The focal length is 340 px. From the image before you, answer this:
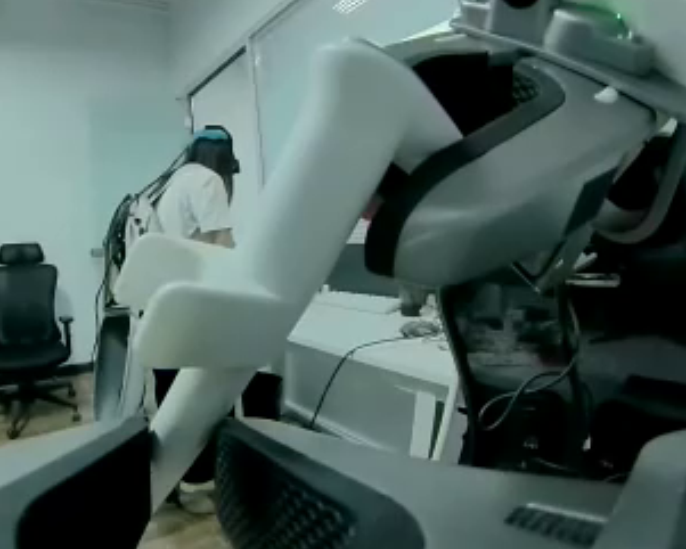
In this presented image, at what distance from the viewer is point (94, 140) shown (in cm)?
208.2

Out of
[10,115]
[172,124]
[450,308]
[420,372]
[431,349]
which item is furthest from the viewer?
[172,124]

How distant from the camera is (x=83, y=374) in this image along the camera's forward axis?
6.947 feet

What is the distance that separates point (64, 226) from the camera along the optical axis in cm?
195.3

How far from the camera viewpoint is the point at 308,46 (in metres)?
1.68

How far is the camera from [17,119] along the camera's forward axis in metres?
1.60

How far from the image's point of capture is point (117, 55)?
85.65 inches

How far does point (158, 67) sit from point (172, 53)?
23.8 centimetres

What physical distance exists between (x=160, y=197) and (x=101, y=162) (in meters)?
1.73

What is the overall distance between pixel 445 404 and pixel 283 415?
5.171 feet

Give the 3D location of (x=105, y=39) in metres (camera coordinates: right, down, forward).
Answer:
(-1.849, -2.095, 2.087)

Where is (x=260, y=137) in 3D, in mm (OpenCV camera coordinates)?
(-461, -849, 2011)

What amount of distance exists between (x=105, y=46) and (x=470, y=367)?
333.7cm

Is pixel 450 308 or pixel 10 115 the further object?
pixel 10 115

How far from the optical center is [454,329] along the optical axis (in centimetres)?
67.7

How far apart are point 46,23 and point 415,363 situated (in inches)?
135.45

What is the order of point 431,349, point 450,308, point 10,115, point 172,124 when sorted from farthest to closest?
1. point 172,124
2. point 10,115
3. point 431,349
4. point 450,308

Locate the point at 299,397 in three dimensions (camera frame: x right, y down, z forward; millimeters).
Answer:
(-228, 746, 2077)

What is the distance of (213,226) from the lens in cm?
109.8

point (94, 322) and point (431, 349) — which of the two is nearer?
point (431, 349)

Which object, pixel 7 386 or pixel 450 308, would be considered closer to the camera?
pixel 450 308

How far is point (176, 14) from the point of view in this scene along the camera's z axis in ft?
8.05

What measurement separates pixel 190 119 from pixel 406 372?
2753mm
